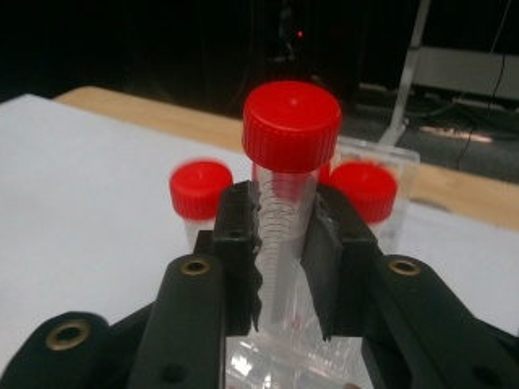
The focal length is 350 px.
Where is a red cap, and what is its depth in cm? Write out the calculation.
Pixel: (291, 114)
Endpoints: (244, 127), (338, 127)
Size in pixels = 338 - 244 = 94 px
Real size ~ 1.6 cm
Depth = focal length * real size / size in pixels = 350 * 1.6 / 94 = 6.0 cm
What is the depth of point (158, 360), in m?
0.048
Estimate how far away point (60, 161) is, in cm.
36.8
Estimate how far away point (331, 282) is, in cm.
7.8
